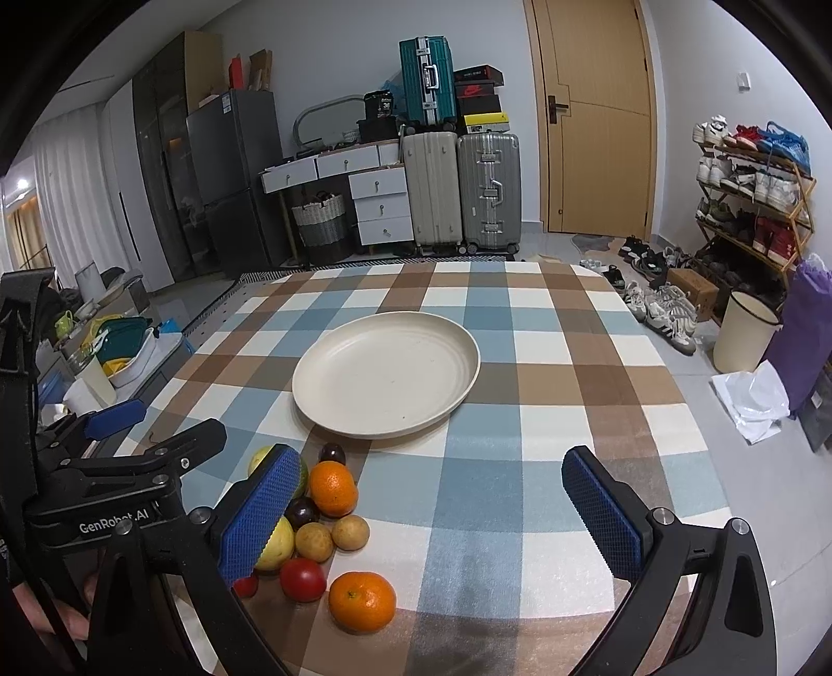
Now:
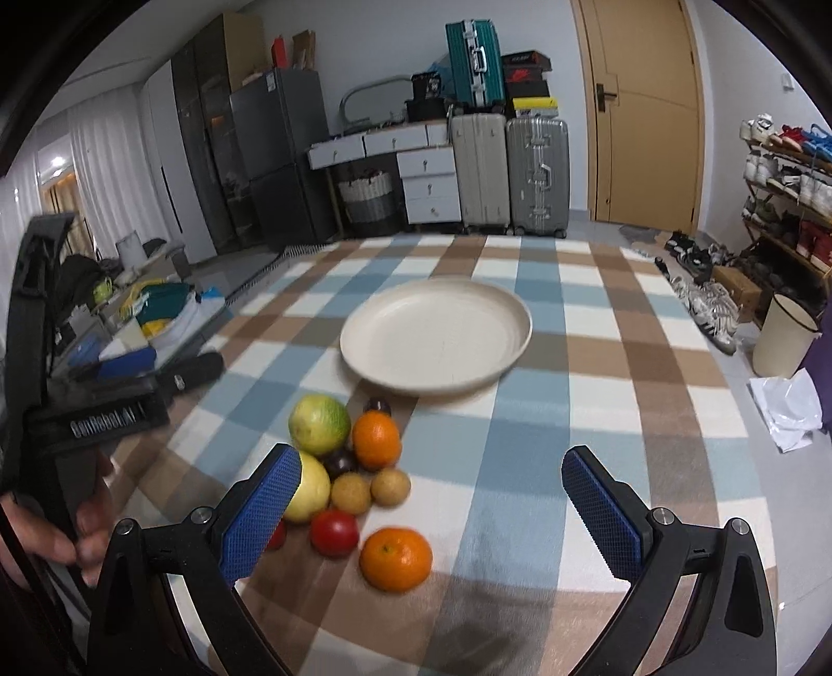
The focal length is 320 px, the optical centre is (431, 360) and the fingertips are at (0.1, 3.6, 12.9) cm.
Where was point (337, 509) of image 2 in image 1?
[302, 558]
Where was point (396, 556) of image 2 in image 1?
[361, 600]
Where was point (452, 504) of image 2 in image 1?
[411, 546]
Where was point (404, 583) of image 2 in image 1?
[371, 625]
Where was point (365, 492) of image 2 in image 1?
[327, 539]
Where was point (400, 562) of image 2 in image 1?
[365, 606]
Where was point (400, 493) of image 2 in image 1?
[359, 539]
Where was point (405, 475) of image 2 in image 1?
[363, 521]
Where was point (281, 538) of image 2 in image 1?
[254, 587]
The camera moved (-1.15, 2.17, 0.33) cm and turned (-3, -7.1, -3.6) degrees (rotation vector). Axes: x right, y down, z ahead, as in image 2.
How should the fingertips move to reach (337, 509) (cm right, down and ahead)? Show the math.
Same point in image 1: (302, 558)
Lens distortion: too large to triangulate
Depth by eye ≈ 19.6 cm
Right of the camera ≈ -6.5 cm
Down from the camera ≈ 10.3 cm
Offset = (right, down, depth) − fingertips = (-6.5, 10.3, 19.6) − (0.1, 3.6, 12.9) = (-6.6, 6.7, 6.7) cm
Would the fingertips close on that exact spot? no
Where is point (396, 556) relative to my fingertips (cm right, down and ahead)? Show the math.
Same point in image 1: (361, 600)
Lens distortion: too large to triangulate
Depth by eye ≈ 15.1 cm
Right of the camera ≈ -1.9 cm
Down from the camera ≈ 10.8 cm
Offset = (right, down, depth) − fingertips = (-1.9, 10.8, 15.1) − (0.1, 3.6, 12.9) = (-2.0, 7.2, 2.2) cm
Would the fingertips close on that exact spot? no
